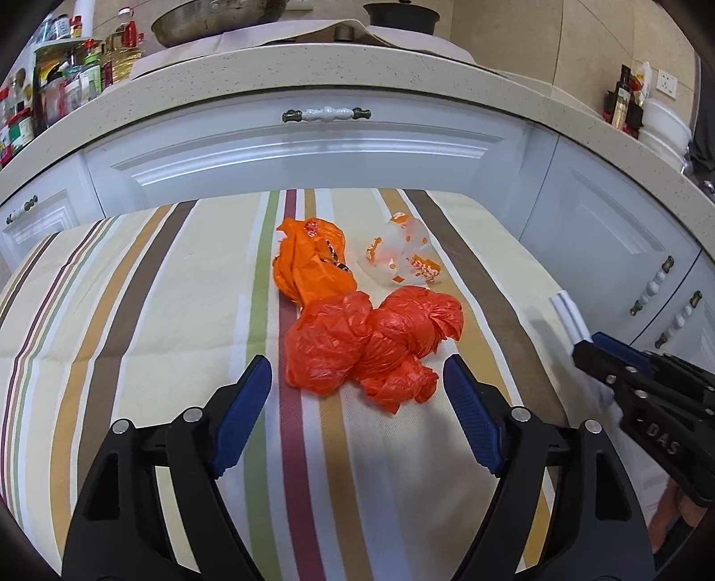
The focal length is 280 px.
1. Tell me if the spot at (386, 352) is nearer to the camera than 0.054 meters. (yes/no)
no
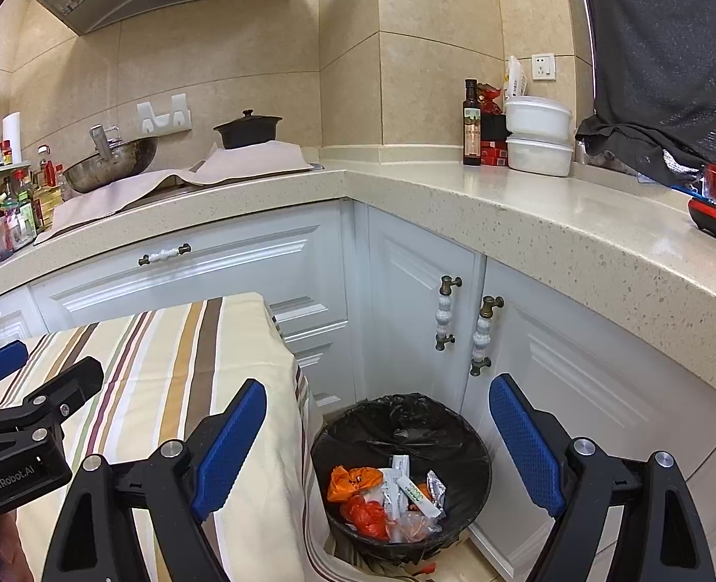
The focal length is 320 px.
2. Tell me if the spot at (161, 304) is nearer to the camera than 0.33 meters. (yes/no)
no
